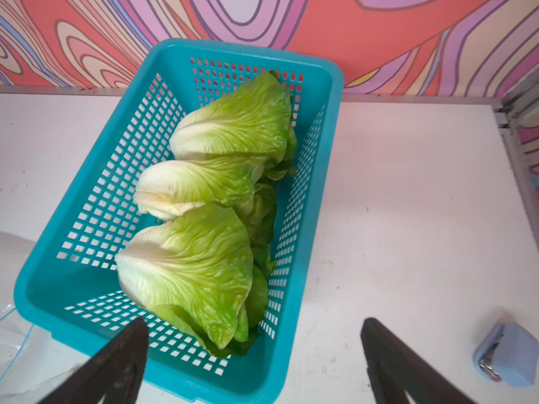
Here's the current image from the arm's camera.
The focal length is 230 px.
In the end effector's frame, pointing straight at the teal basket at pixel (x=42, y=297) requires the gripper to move down.
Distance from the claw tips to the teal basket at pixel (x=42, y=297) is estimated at 0.247m.
